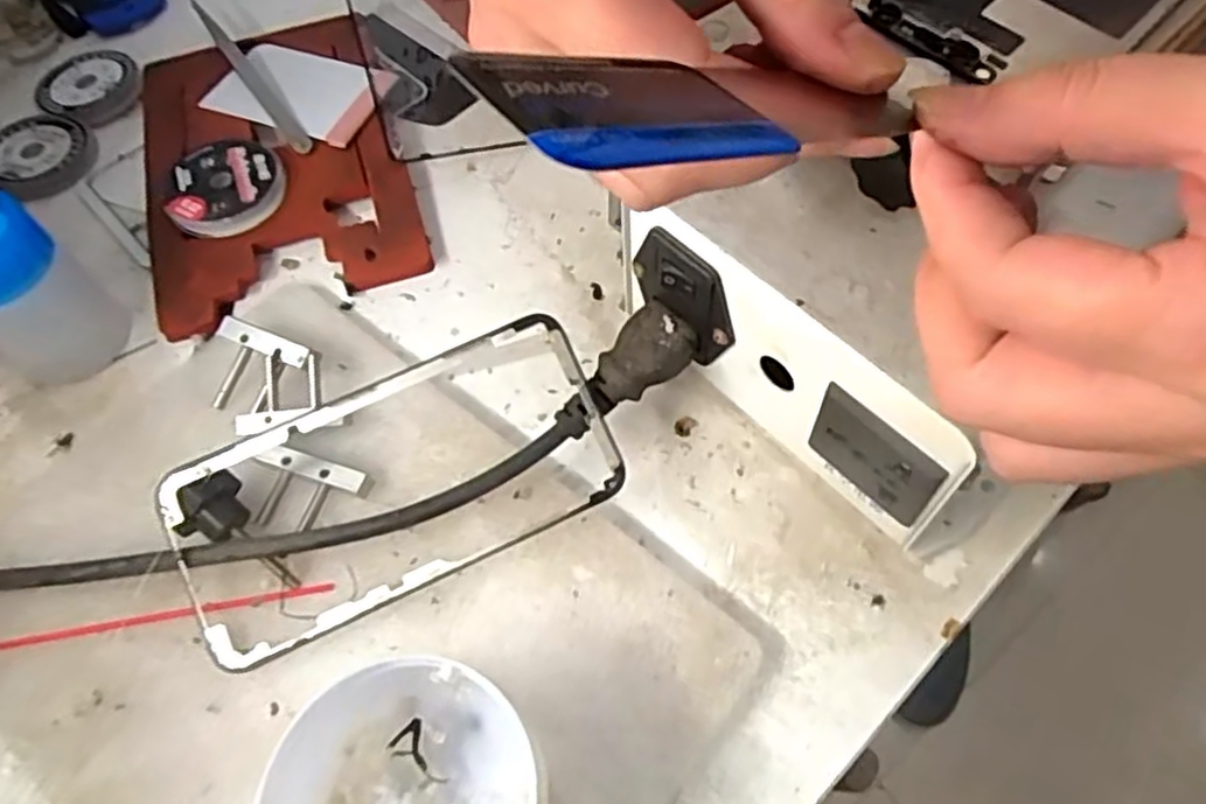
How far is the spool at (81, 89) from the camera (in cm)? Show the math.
Endpoints: (35, 89), (141, 89)
Actual size ≈ 5.2 cm
Size in the image = 141 - 35 = 106 px
Focal length ≈ 820 px
Distance from the camera = focal length * actual size / size in the image = 820 * 5.2 / 106 = 40.2 cm
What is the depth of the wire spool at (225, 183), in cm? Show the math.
Endpoints: (171, 189), (286, 189)
Actual size ≈ 4.9 cm
Size in the image = 286 - 171 = 115 px
Distance from the camera = focal length * actual size / size in the image = 820 * 4.9 / 115 = 34.9 cm
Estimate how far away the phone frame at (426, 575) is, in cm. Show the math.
Endpoints: (182, 584), (592, 392)
Actual size ≈ 15.1 cm
Size in the image = sqrt((592 - 182)^2 + (584 - 392)^2) = 453 px
Distance from the camera = focal length * actual size / size in the image = 820 * 15.1 / 453 = 27.3 cm
